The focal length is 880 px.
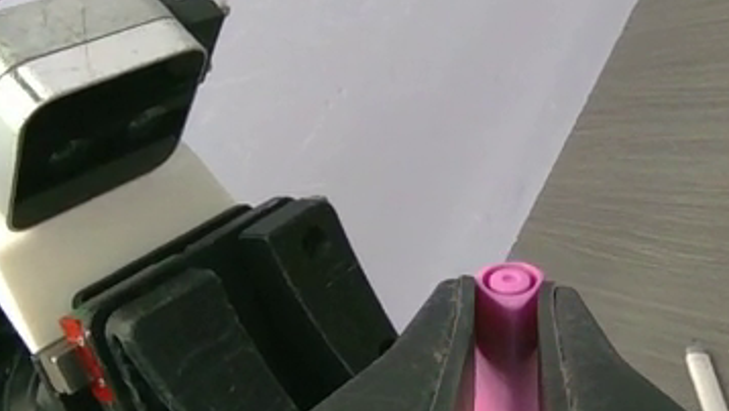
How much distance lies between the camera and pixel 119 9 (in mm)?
186

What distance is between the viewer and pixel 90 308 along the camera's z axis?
7.42 inches

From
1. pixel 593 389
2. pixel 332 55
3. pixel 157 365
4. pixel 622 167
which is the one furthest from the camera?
pixel 332 55

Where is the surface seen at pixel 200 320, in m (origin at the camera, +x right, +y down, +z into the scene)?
(-0.032, 0.023, 0.188)

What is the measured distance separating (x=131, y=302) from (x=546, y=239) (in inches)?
20.36

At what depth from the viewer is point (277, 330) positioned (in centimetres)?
21.0

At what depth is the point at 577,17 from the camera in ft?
2.580

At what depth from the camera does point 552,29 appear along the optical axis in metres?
0.779

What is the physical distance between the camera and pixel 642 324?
529 millimetres

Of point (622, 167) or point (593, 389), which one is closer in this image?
point (593, 389)

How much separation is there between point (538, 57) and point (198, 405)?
2.113 feet

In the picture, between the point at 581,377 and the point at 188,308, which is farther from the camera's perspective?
the point at 188,308

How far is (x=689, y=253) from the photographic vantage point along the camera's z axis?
0.524m

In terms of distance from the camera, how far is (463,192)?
0.753 meters

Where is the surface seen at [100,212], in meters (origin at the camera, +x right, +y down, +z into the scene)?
(-0.055, 0.001, 0.202)

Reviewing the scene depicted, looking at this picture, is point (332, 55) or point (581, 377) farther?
point (332, 55)

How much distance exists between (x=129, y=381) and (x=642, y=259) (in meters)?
0.440

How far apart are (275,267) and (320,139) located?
509 millimetres

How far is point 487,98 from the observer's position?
0.758 metres

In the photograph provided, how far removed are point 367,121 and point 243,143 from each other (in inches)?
3.97

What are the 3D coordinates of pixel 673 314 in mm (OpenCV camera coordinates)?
(186, 66, 509)

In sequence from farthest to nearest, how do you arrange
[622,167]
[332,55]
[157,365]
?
[332,55]
[622,167]
[157,365]

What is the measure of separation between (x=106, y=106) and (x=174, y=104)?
1.7 cm
